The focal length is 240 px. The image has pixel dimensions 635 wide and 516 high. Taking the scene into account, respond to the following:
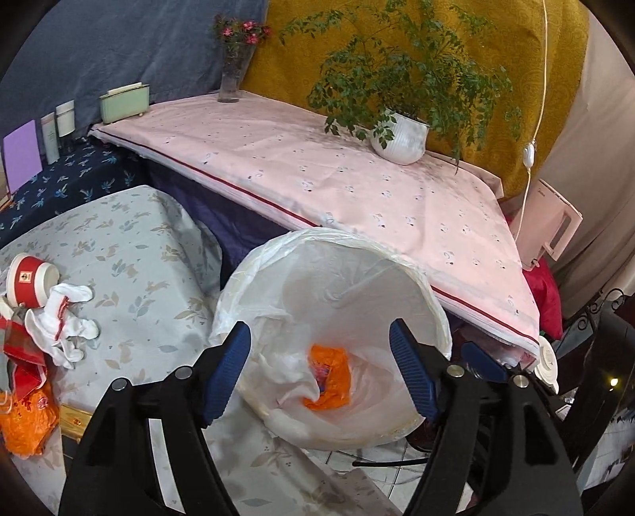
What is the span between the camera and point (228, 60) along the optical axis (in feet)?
2.354

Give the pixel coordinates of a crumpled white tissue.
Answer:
(63, 320)

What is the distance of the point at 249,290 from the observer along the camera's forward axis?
250 mm

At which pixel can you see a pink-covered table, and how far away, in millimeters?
(317, 166), 464 millimeters

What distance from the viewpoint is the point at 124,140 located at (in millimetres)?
437

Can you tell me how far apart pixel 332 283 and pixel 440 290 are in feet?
0.521

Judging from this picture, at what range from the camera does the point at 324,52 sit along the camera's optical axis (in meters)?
0.680

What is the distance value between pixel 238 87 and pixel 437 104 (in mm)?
826

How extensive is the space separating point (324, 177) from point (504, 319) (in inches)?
15.17

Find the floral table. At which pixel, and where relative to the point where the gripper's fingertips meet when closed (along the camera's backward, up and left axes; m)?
(130,254), offset (-0.114, 0.039, 0.240)

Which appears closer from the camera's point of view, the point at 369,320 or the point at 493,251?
the point at 369,320

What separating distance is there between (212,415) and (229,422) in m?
0.121

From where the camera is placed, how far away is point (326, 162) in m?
0.490

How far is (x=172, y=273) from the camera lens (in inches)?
9.63

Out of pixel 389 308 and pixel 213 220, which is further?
pixel 213 220

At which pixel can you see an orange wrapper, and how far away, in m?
[330,376], 0.389 m

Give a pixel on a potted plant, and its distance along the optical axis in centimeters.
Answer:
[400, 135], 54.0 centimeters

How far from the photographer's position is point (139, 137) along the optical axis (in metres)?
0.420

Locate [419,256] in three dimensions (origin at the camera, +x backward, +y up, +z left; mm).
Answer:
(-315, 2, -138)

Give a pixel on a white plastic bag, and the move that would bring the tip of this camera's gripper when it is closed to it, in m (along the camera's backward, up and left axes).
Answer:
[416,286], offset (-0.156, -0.001, -0.122)

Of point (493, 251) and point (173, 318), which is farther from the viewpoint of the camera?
point (493, 251)

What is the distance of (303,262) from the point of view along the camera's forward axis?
32.5cm

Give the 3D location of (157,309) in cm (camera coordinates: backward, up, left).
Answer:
(-20.8, -5.3, 16.6)
